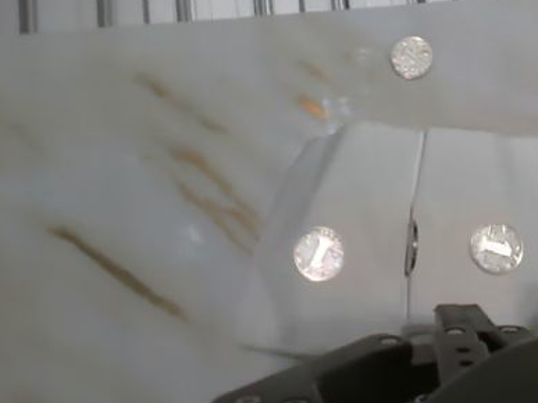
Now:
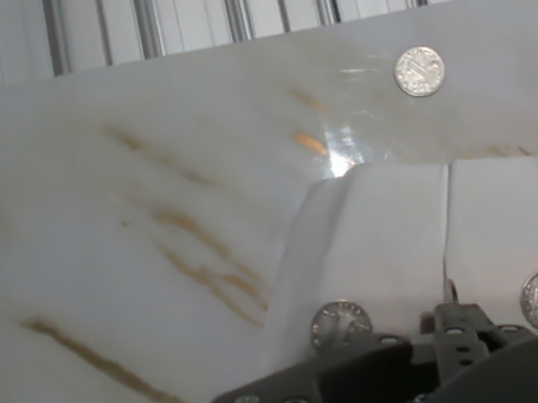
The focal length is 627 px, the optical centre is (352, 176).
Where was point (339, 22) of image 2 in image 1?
[348, 9]
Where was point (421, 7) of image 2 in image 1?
[420, 4]
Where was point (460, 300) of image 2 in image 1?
[421, 242]
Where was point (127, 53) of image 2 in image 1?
[162, 15]
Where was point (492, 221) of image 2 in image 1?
[455, 180]
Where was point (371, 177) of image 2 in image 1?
[359, 134]
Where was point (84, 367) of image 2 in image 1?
[97, 275]
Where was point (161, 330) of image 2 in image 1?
[167, 251]
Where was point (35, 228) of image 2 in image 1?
[68, 154]
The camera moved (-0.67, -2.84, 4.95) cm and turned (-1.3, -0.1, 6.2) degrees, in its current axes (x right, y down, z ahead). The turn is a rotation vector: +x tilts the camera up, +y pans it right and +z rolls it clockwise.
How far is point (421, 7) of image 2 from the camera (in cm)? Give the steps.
Same point in image 1: (420, 4)
Lens distortion: small
Without the rotation = (420, 4) rotated by (1.3, 0.1, -6.2) degrees = (402, -18)
Disparity in y = -18 - 7 = -25 px
Pixels from centre = -18 - 176 = -194 px
Depth = (focal length * move down - pixels from centre * move ahead) / disparity = (627 * (-2.84) - (-194) * 4.95) / (-25) = (-1780.68 - (-960.3)) / (-25) = -820.38 / (-25) = 32.8 cm
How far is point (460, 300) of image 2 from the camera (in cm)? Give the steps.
Same point in image 1: (421, 242)
Lens distortion: small
Without the rotation = (421, 242) rotated by (1.3, 0.1, -6.2) degrees = (428, 220)
Disparity in y = 220 - 300 = -80 px
Pixels from centre = 220 - 176 = 44 px
Depth = (focal length * move down - pixels from centre * move ahead) / disparity = (627 * (-2.84) - 44 * 4.95) / (-80) = (-1780.68 - 217.8) / (-80) = -1998.48 / (-80) = 25.0 cm
